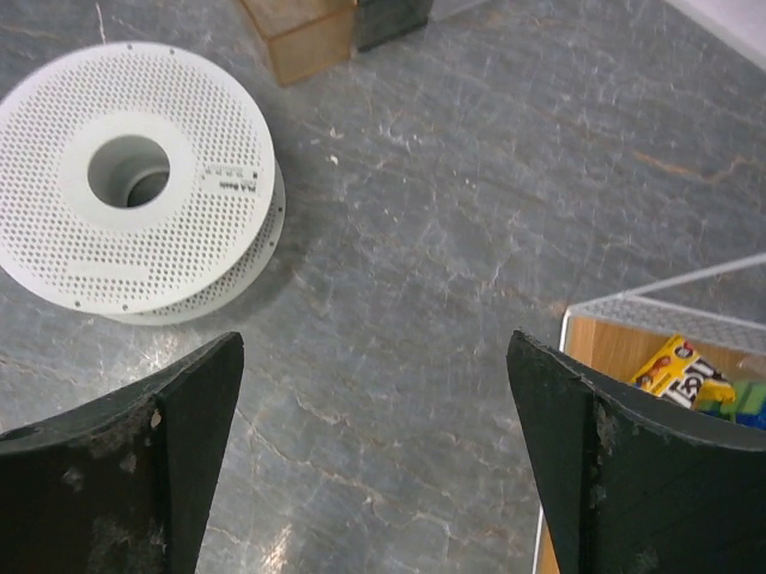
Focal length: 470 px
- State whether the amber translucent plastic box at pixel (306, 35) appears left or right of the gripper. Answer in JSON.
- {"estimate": "left"}
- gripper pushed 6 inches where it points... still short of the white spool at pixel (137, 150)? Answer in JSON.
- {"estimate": true}
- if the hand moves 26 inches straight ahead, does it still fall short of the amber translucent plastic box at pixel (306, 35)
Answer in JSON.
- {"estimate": false}
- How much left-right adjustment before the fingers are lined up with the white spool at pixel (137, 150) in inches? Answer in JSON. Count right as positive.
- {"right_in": -6.9}
